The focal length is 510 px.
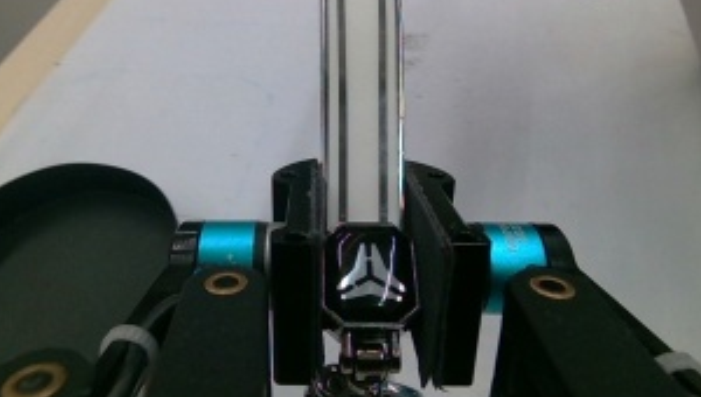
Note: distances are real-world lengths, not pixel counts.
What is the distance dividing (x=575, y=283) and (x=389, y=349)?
0.03 metres

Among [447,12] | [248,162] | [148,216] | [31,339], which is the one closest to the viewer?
[31,339]

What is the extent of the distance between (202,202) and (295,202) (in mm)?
253

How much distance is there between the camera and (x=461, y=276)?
0.08 metres

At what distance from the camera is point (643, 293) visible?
281mm

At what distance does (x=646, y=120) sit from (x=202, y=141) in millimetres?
303

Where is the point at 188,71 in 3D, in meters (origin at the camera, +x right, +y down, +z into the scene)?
(-0.133, -0.104, 0.401)

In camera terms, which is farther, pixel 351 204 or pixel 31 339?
pixel 31 339

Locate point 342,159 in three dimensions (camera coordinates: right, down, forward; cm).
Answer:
(-0.2, -0.7, 9.2)

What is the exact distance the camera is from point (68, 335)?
27.3 centimetres

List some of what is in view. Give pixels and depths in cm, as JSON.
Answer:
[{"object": "silver keychain strap", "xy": [358, 75], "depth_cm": 9.5}, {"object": "emblem plate", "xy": [372, 279], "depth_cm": 8.8}]

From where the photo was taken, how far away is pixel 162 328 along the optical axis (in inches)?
2.66

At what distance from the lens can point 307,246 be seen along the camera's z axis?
0.246ft

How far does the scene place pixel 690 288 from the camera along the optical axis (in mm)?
282

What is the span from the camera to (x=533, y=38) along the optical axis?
40.6 cm

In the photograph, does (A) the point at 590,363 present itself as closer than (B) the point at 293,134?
Yes

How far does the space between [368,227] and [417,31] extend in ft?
1.19

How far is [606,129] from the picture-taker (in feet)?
1.14
